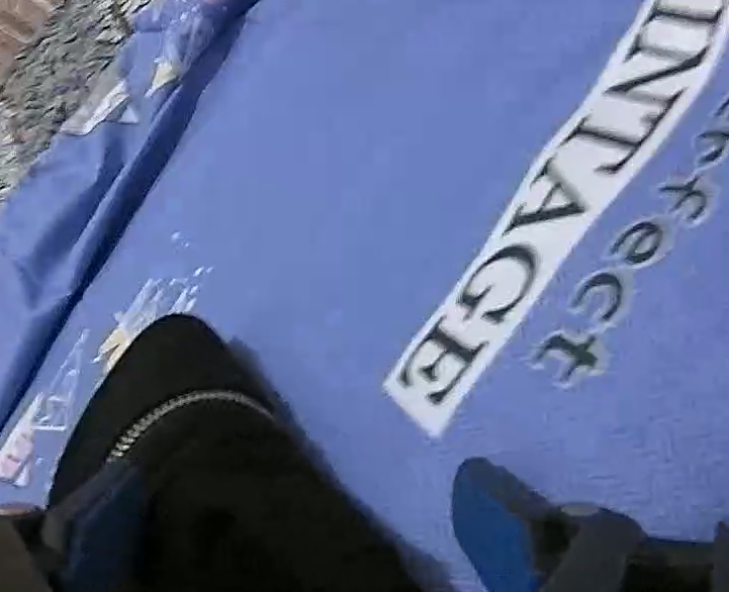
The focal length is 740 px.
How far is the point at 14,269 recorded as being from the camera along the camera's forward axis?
58.1 cm

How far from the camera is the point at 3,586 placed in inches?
2.75

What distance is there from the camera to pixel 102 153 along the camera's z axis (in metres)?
0.58

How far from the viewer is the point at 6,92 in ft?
3.00
